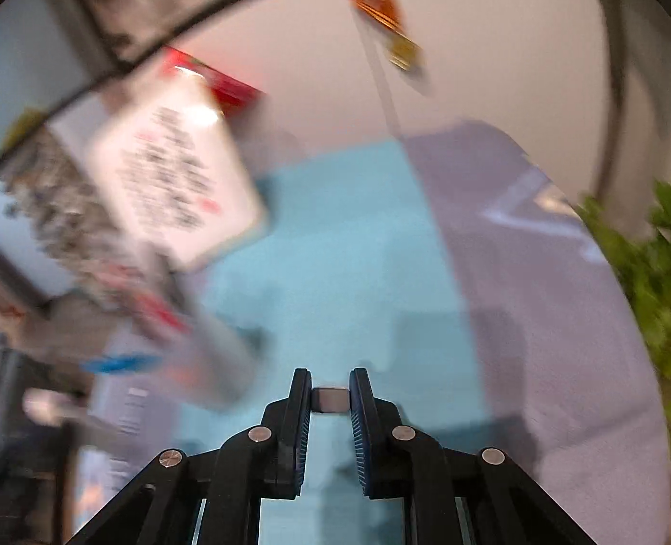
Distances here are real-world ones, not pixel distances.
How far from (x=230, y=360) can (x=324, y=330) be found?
0.080m

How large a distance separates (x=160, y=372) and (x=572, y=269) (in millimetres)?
324

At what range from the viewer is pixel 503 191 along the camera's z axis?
27.6 centimetres

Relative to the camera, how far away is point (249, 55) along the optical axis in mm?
445

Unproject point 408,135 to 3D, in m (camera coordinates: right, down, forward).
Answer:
(0.155, -0.294, 0.569)

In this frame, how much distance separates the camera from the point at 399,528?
12.4 centimetres

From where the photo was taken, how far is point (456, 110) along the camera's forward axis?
0.506 meters

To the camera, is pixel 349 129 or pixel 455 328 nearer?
pixel 455 328

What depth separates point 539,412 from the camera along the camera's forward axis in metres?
0.141

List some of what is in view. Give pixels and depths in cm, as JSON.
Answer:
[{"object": "small grey-tipped eraser stick", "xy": [330, 399], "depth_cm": 11.1}]

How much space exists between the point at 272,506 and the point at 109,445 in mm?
227

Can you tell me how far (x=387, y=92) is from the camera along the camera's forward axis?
0.502m

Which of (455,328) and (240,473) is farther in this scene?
(455,328)

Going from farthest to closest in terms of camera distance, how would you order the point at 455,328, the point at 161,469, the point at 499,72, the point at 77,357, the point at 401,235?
the point at 77,357 > the point at 499,72 > the point at 401,235 > the point at 455,328 > the point at 161,469

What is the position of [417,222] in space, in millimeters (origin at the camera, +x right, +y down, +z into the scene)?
(82, -51, 284)

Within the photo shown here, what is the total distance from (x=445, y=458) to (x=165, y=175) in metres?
0.394

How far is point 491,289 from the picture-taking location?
21.3 centimetres

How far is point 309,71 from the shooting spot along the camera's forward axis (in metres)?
0.476
